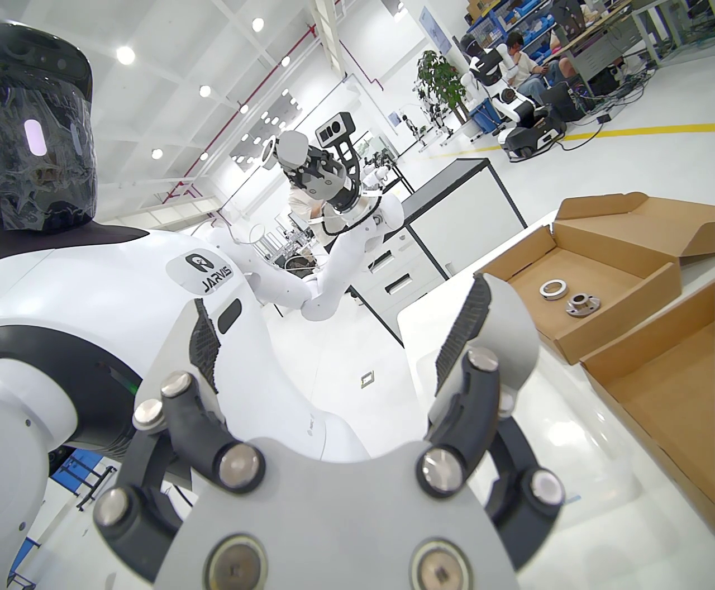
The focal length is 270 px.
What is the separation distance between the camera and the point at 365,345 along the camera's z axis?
249.0cm

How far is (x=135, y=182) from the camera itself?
4.60 m

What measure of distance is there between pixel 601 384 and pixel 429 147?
17.309 feet

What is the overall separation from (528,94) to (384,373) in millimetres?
3839

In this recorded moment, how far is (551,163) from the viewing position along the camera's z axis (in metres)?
2.70

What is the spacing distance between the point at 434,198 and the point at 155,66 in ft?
14.68

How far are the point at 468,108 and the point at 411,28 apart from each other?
190.1cm

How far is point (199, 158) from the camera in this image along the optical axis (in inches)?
226.95

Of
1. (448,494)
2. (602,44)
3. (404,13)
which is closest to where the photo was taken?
(448,494)

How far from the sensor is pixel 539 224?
0.80 metres

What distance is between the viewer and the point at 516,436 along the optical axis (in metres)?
0.07

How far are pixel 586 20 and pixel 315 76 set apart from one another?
14.574 ft

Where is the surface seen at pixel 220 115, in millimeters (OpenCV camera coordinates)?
(-2498, -3432, 5277)

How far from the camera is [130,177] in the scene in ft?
15.37

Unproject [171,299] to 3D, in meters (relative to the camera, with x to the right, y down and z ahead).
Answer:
(-0.186, 0.013, 0.286)

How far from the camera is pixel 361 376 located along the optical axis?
2.15 m

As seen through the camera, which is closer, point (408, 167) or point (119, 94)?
point (119, 94)

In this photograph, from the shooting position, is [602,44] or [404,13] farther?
[404,13]

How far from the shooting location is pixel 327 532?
4.7 cm

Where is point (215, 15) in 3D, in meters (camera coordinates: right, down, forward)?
(-1.748, -3.683, 3.390)

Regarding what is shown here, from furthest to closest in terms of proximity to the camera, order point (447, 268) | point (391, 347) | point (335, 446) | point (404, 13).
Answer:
point (404, 13), point (391, 347), point (447, 268), point (335, 446)

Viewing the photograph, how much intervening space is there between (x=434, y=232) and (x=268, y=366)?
3.073 ft

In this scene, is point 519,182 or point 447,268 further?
point 519,182
